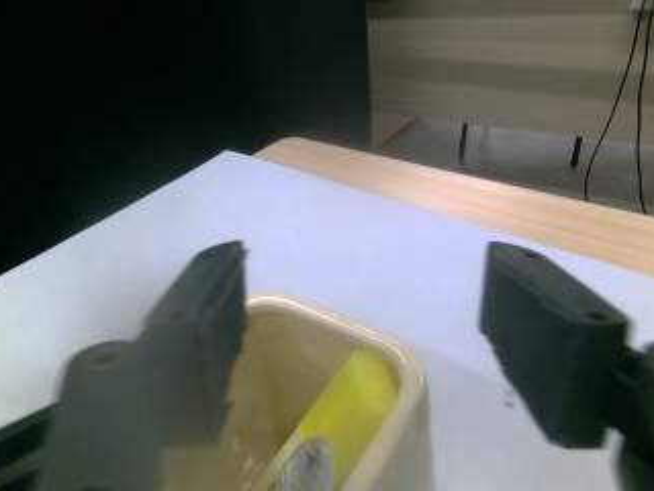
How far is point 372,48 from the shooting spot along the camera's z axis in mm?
1575

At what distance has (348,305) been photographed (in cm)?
30.8

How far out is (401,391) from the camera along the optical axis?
0.127 meters

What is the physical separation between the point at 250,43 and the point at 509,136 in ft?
4.203

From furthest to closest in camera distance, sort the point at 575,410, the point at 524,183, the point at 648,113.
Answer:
1. the point at 524,183
2. the point at 648,113
3. the point at 575,410

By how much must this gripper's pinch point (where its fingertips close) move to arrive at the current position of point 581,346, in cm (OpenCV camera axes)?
(3.3, 1.0, -4.1)

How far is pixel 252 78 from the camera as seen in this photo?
1.087 meters

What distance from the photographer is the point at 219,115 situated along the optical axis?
3.491ft

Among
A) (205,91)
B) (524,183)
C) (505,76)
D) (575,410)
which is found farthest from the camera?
(524,183)

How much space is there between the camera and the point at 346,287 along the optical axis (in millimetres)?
324

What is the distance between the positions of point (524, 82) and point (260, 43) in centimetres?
78.8

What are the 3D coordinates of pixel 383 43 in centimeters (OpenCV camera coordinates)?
(19.5, -69.9, 153.8)

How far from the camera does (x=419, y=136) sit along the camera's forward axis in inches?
80.54

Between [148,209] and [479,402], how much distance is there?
38.5cm

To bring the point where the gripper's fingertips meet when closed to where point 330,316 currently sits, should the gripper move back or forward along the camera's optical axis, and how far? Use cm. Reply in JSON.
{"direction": "forward", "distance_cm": 4.2}

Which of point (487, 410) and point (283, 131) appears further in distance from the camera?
point (283, 131)

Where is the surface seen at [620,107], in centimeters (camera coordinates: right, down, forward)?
(79.1, -37.3, 119.5)

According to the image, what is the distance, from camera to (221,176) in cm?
51.0

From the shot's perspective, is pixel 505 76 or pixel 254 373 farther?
pixel 505 76

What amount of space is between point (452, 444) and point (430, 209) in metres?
0.245

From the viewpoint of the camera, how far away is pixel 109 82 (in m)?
0.889

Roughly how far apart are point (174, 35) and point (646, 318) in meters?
0.984

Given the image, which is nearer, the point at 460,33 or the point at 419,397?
the point at 419,397

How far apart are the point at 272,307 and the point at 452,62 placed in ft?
4.798

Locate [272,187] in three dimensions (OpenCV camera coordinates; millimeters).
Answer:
(-57, -61, 467)

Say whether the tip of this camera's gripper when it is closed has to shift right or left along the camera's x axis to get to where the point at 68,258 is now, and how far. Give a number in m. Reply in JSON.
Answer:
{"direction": "left", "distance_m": 0.257}

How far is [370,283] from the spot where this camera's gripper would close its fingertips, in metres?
0.213
